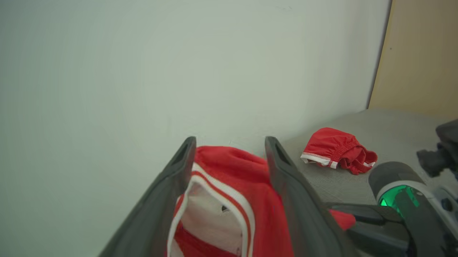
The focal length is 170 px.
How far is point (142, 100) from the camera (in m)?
0.482
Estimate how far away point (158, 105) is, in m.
0.509
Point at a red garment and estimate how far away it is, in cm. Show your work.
Pixel: (333, 148)
Edge pixels: (308, 143), (376, 159)
Size in pixels = √((376 - 308)² + (159 - 143)²) = 70 px
True size ≈ 19.8 cm
Distance from the camera = focal length × true size / size in pixels = 170 × 19.8 / 70 = 48.1 cm
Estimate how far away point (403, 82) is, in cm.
102.7
